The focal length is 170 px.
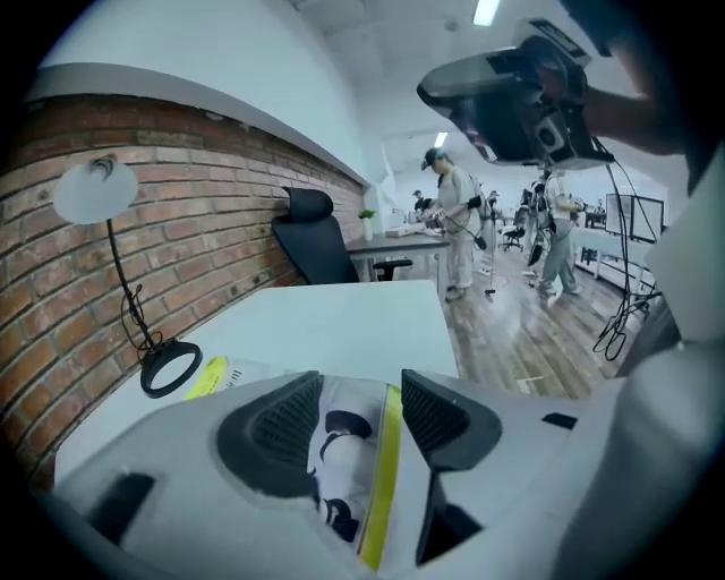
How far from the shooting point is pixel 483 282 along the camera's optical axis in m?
2.02

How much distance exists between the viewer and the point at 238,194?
522mm

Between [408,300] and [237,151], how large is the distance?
32.85 inches

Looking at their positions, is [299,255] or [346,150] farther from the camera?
[346,150]

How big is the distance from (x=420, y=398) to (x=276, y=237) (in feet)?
2.32

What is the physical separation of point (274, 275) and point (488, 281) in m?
2.48

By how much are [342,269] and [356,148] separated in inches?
60.23

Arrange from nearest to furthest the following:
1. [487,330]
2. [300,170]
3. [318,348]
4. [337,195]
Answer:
[318,348]
[300,170]
[487,330]
[337,195]

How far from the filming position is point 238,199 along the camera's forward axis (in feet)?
1.72

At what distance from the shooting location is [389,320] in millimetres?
302

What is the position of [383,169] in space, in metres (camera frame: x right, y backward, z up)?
(0.298, -2.081, 1.673)

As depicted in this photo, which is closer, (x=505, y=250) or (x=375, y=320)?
(x=375, y=320)

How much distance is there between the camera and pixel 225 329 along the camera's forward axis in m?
0.35

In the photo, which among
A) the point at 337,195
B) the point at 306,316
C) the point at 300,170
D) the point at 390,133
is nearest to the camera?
the point at 306,316

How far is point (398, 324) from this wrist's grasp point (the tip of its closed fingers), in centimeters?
18.2

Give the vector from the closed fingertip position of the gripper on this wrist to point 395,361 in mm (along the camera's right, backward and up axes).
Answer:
(36, -98, -40)

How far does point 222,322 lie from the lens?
39.4cm

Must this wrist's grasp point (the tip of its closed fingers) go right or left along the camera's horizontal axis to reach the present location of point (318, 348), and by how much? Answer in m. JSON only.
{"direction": "left", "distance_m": 0.076}

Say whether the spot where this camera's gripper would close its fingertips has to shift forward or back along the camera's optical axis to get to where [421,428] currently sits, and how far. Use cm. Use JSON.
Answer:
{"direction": "back", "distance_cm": 3.8}

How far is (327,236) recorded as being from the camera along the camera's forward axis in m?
0.92

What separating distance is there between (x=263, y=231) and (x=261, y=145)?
427mm

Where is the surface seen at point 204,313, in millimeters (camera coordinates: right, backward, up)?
(-482, -413, -72)

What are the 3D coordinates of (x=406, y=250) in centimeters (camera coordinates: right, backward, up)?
(28.1, -105.4, 24.7)

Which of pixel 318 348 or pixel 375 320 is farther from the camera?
pixel 375 320

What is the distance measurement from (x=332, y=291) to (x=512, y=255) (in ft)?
13.72

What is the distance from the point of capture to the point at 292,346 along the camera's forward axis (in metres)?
0.27

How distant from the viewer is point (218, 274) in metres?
0.47
